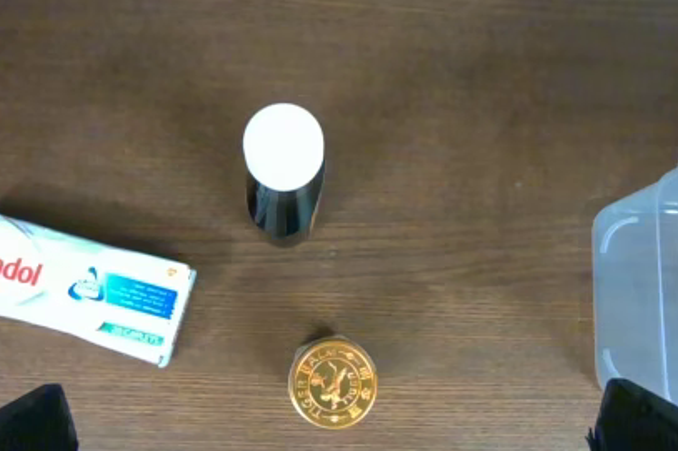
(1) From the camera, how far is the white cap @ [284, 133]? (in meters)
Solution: 0.201
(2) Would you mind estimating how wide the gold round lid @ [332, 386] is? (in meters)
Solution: 0.040
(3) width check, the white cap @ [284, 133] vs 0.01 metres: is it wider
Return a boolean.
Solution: True
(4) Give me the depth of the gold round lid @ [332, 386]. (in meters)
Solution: 0.242
